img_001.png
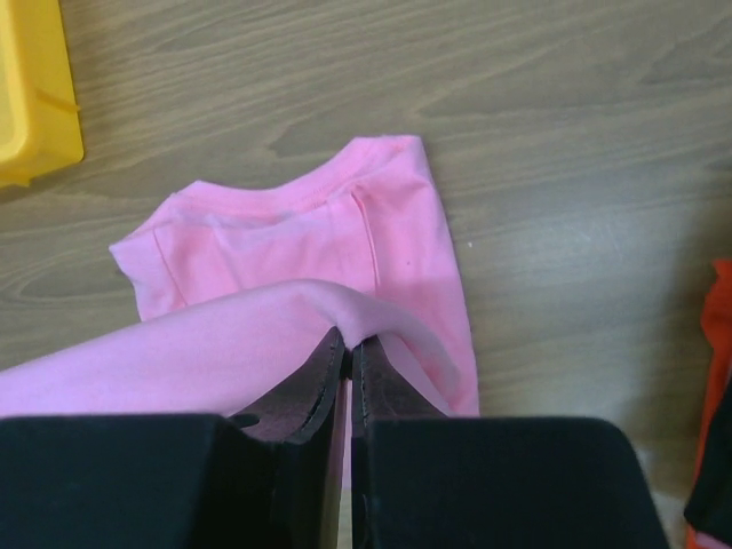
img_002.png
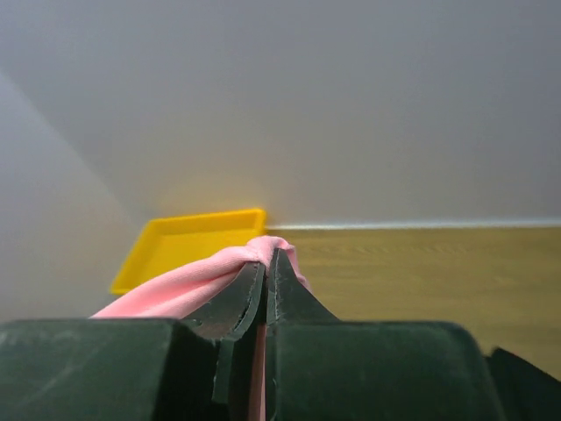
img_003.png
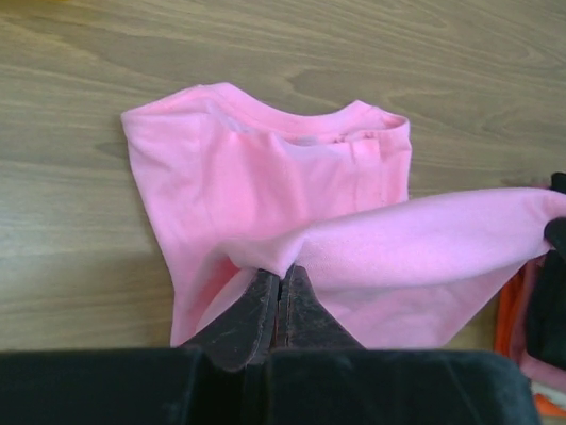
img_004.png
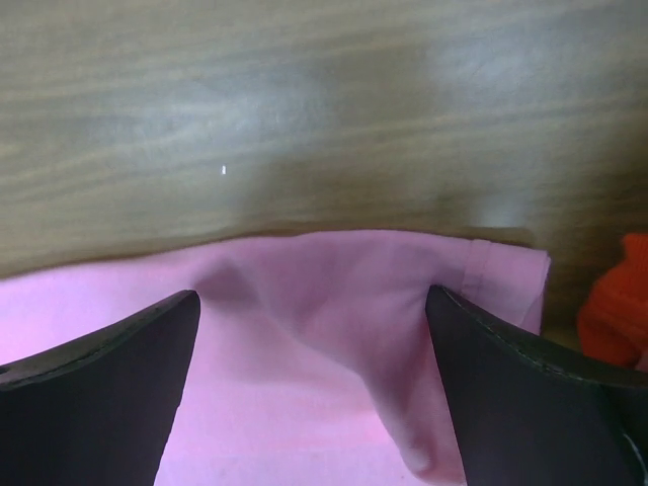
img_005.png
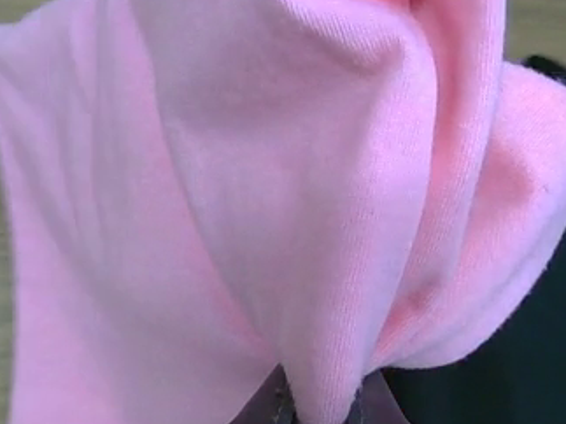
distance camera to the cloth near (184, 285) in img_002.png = 15 centimetres
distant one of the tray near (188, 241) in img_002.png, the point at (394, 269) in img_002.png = the tray near (188, 241) in img_002.png
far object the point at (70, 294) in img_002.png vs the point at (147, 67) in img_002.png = the point at (70, 294) in img_002.png
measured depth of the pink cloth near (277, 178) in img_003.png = 31 centimetres
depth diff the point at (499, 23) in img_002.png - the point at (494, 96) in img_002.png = -7 centimetres
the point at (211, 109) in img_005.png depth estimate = 16 centimetres
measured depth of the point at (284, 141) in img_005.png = 15 centimetres
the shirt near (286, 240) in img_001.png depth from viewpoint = 30 centimetres
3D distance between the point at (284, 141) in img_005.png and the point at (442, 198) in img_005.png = 4 centimetres
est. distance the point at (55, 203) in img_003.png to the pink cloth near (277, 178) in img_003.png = 14 centimetres
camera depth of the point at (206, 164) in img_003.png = 30 centimetres
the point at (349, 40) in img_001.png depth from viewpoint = 31 centimetres
